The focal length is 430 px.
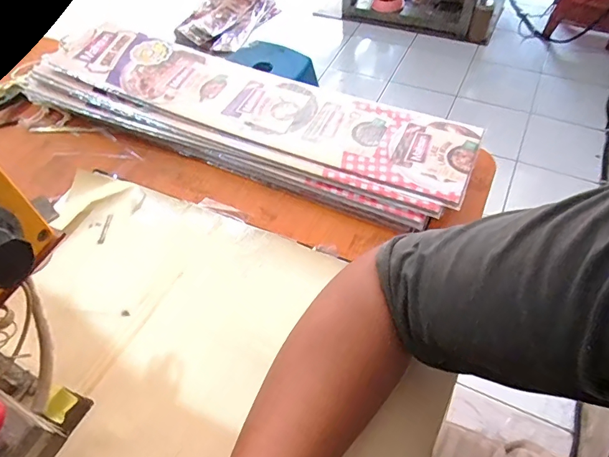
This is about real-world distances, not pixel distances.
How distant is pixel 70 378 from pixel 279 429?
0.220 m

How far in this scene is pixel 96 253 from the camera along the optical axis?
46.1cm

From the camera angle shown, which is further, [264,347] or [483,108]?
[483,108]

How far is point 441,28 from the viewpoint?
214.7cm

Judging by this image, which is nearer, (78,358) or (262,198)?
(78,358)

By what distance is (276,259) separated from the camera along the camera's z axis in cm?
44.5

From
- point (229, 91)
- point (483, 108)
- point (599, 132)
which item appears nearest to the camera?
point (229, 91)

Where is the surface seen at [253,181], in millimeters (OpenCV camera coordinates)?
(-60, -55, 510)

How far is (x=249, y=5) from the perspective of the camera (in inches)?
91.26

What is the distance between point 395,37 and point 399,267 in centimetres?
221.0

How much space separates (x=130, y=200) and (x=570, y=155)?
1.625 m

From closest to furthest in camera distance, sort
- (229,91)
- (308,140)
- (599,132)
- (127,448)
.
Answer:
(127,448) < (308,140) < (229,91) < (599,132)

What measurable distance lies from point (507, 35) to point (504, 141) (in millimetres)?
825

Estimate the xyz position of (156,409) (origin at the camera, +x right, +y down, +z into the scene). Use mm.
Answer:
(-124, 152, 364)

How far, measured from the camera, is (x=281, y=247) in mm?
452

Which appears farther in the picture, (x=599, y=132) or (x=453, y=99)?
(x=453, y=99)

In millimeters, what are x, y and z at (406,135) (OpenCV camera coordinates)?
(118, -108, 503)

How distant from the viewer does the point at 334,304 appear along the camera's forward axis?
0.316 metres

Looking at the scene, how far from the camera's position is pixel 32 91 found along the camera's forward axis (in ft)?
1.929

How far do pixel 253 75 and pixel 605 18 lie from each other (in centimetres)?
227.2

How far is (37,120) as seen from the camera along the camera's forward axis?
0.604 m

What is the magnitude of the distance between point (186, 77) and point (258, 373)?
399 millimetres

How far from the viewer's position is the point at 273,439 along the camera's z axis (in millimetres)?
261
